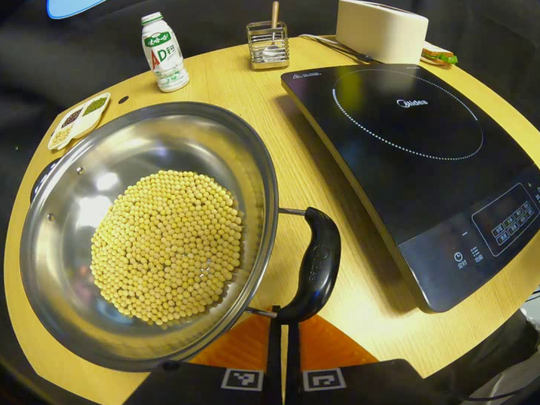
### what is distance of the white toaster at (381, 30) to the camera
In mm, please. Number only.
301

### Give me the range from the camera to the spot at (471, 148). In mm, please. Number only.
180

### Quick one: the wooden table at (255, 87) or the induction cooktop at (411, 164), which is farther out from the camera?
wooden table

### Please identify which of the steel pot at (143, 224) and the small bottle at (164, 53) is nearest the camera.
steel pot

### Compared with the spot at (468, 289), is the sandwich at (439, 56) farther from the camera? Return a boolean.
True

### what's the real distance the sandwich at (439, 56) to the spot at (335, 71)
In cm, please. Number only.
39

